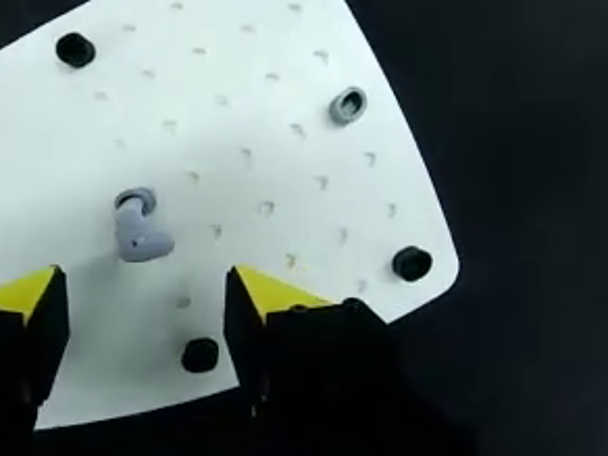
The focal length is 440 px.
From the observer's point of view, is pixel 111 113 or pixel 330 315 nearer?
pixel 330 315

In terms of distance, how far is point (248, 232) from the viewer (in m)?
0.154

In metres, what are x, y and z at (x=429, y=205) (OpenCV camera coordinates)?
(0.048, -0.006, 0.163)

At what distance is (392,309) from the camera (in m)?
0.165

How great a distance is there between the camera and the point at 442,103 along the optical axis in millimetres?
165

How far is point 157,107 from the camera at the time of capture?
0.144 m

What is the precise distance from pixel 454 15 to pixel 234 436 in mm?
190

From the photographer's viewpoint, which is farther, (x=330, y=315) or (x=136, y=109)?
(x=136, y=109)

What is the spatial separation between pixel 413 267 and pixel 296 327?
0.074 m

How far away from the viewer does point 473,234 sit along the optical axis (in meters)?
0.172

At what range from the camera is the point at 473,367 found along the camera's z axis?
0.588ft

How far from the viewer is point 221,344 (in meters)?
0.157

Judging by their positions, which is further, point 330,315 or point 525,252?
point 525,252

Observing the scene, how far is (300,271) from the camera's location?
0.518 ft

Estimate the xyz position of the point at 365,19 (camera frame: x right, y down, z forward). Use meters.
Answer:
(0.027, -0.077, 0.157)

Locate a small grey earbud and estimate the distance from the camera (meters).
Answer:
[140,228], 0.123 meters

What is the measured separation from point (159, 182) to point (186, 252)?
27mm

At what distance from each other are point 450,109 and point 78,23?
0.150m
